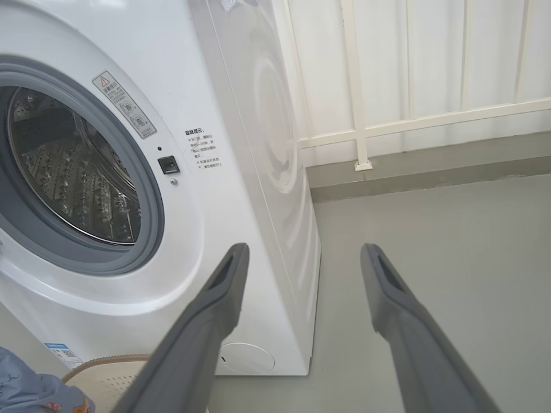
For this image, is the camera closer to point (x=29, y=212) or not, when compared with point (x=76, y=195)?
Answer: yes
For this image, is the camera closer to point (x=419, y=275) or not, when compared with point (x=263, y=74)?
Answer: no
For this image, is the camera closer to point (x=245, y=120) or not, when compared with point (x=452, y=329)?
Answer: yes
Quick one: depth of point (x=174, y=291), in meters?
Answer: 0.473
